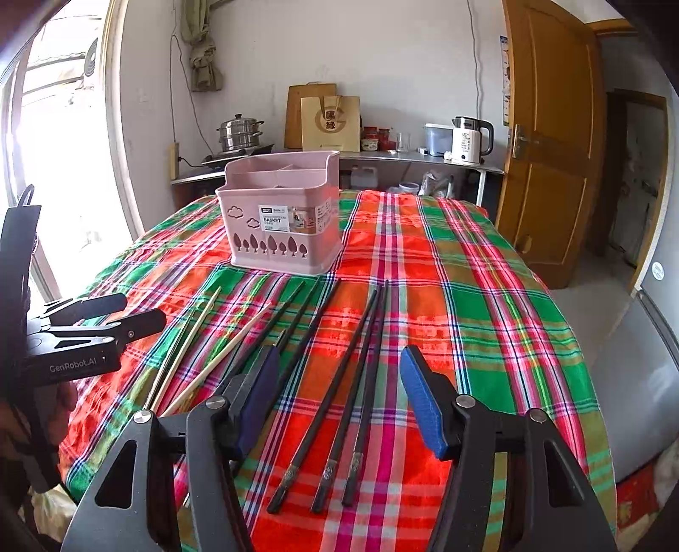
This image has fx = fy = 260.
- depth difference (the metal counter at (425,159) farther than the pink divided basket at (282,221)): 81.7 cm.
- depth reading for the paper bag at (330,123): 118.3 cm.
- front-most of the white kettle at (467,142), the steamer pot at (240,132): The white kettle.
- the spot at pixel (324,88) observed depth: 125.1 cm.
